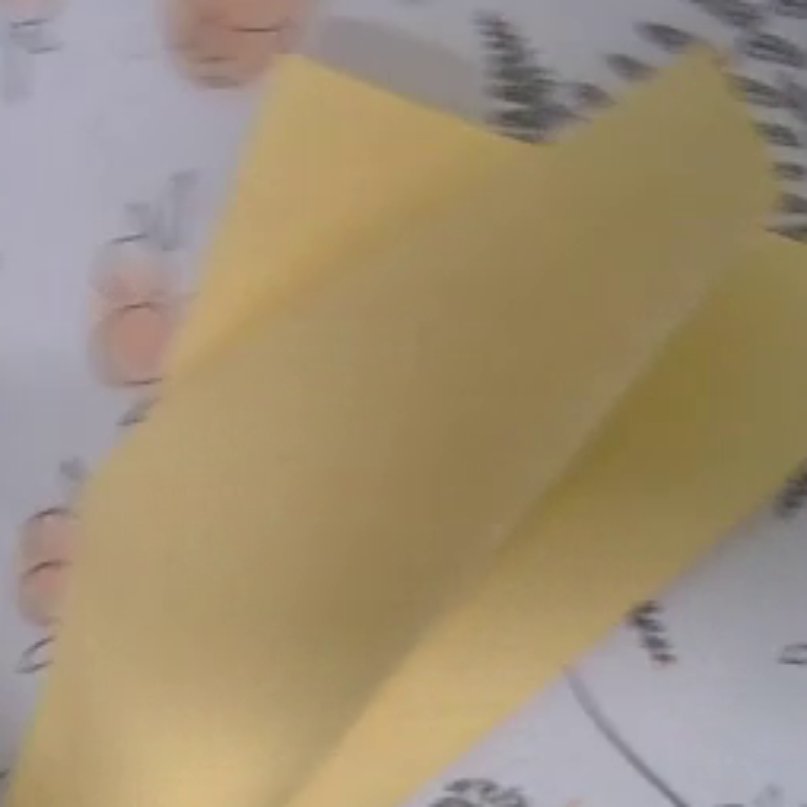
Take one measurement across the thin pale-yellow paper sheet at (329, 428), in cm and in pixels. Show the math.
Real size: about 6.7 cm
Edges: (205, 277), (541, 684)
Apparent size = sqrt((541 - 205)^2 + (684 - 277)^2) = 528 px
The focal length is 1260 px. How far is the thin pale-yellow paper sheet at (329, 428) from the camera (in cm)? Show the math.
Depth = focal length * real size / apparent size = 1260 * 6.7 / 528 = 16.0 cm
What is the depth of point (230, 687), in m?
0.160
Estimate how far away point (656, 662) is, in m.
0.146
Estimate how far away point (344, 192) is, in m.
0.156
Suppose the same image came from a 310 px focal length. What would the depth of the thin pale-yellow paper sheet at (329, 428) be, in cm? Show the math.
Depth = focal length * real size / apparent size = 310 * 6.7 / 528 = 3.9 cm
